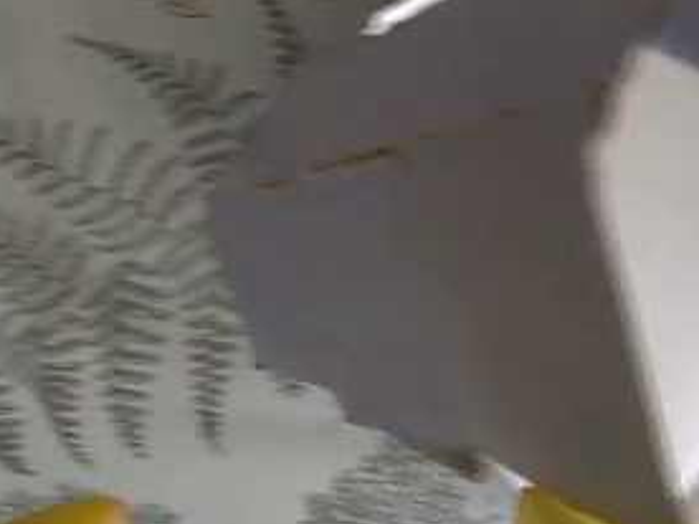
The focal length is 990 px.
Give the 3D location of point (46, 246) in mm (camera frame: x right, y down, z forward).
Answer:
(-68, -4, 219)

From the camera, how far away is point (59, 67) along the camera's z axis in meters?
0.21

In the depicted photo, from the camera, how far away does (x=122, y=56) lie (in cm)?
22.0

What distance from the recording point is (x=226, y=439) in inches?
9.41

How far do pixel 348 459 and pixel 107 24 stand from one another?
120mm

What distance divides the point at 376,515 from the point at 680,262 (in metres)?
0.11

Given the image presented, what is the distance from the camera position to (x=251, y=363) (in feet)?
0.78

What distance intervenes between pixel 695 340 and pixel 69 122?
7.05 inches

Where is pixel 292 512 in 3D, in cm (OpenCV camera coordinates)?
(-1.4, 6.1, 24.7)

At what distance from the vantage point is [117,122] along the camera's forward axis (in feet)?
0.72

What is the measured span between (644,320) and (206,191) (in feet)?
0.41

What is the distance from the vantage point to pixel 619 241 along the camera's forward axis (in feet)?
0.88

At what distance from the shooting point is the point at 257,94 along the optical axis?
0.23 meters

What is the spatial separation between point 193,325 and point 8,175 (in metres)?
0.06

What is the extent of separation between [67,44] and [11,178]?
0.106ft

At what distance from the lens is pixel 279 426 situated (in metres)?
0.24

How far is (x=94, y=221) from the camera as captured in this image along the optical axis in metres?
0.22

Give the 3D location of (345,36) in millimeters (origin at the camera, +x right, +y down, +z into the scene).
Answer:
(-1, -55, 237)
